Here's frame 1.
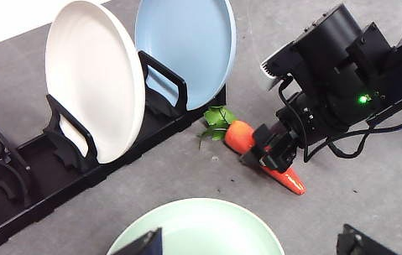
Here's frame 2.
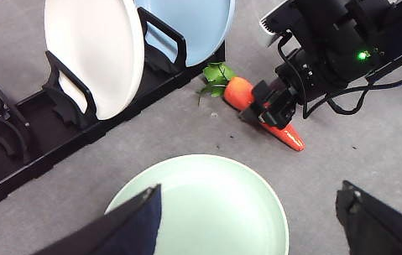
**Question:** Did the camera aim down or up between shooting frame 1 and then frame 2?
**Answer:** down

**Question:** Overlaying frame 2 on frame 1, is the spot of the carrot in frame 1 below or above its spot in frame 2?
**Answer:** below

